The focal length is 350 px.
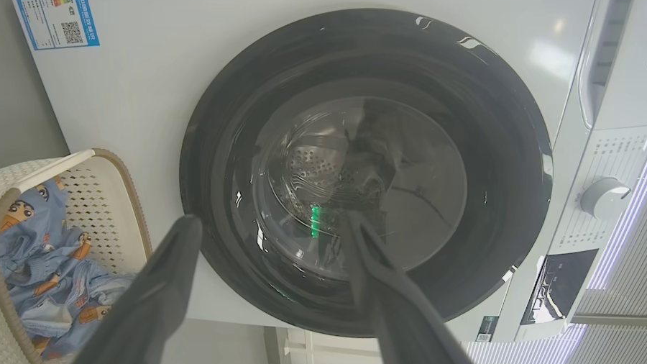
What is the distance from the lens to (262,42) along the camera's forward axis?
0.37 m

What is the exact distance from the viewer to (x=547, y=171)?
16.67 inches

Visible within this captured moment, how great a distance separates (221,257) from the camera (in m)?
0.52

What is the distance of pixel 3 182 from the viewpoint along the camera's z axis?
0.33 metres

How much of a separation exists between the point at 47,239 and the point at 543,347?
1.92 m

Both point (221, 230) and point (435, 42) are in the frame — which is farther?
point (221, 230)

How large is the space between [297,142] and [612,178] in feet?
1.29

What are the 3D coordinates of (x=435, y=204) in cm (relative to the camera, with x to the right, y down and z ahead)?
(15.1, 3.1, 51.0)

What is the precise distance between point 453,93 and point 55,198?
0.50m

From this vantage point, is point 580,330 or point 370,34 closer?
point 370,34

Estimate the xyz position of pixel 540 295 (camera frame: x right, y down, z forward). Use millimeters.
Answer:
(318, 167, 569)

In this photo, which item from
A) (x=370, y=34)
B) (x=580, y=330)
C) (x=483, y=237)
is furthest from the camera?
(x=580, y=330)

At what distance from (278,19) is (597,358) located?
2.01 meters

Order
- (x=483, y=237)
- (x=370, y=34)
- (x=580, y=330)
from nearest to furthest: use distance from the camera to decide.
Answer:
1. (x=370, y=34)
2. (x=483, y=237)
3. (x=580, y=330)

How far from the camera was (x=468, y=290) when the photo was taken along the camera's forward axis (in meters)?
0.52

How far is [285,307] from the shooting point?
560mm

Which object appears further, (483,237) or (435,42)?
(483,237)

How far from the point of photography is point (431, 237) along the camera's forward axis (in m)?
0.53

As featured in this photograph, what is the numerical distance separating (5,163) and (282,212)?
1.282 feet

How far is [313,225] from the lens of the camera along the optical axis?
0.57m

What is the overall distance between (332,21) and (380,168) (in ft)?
0.73

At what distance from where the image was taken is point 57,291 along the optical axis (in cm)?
41.8

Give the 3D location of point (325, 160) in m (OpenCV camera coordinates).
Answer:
(0.002, -0.030, 0.515)
